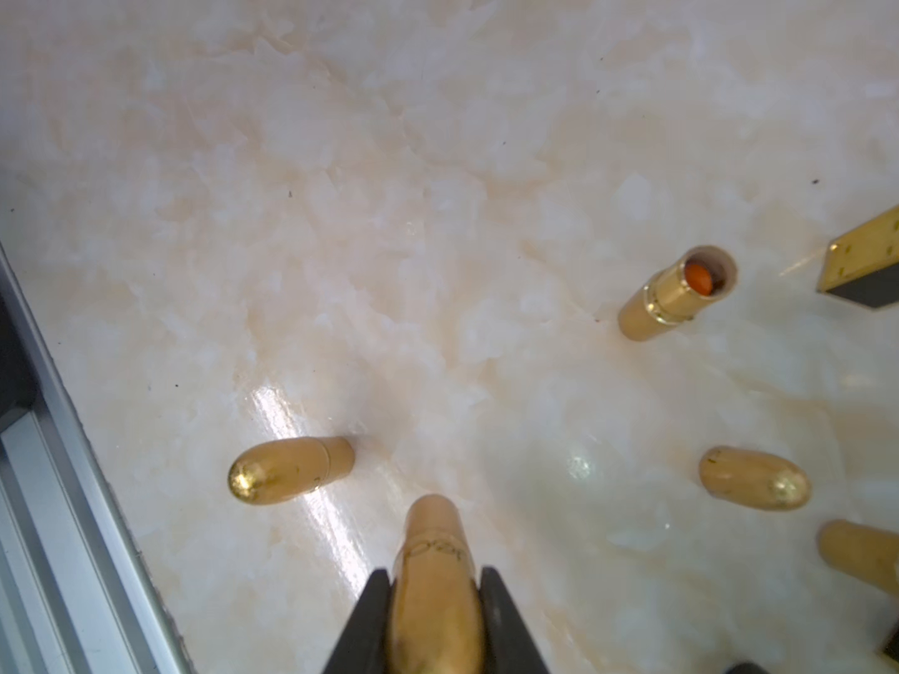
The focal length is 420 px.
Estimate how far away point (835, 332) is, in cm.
17.0
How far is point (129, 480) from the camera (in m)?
0.202
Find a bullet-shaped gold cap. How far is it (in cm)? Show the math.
Position in the image: (756, 479)
Edge pixels: (749, 506), (760, 452)
Apparent size = √((760 - 749)² + (506 - 452)²) = 55 px
Real size ≈ 1.8 cm
Depth = focal length × real size / apparent size = 420 × 1.8 / 55 = 13.7 cm
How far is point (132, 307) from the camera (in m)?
0.218
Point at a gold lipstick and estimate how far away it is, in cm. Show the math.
Position in the image: (436, 620)
Edge pixels: (389, 617), (482, 617)
Apparent size = 482 - 389 = 93 px
Real size ≈ 1.7 cm
Depth = focal length × real size / apparent size = 420 × 1.7 / 93 = 7.7 cm
